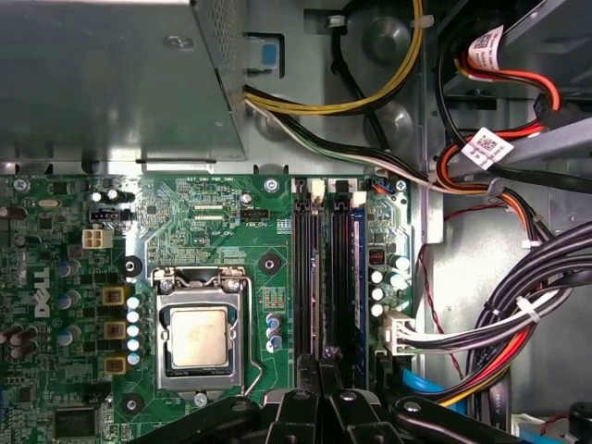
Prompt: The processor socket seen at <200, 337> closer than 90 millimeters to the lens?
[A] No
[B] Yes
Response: [A] No

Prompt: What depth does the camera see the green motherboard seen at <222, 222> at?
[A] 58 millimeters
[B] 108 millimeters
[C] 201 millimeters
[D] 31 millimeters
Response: [C] 201 millimeters

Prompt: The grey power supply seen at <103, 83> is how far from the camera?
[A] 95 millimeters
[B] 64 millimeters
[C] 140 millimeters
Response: [A] 95 millimeters

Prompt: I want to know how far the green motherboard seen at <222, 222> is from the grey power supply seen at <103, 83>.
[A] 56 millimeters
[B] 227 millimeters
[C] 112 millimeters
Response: [C] 112 millimeters

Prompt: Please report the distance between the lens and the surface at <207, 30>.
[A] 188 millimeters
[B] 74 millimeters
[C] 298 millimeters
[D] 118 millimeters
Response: [B] 74 millimeters

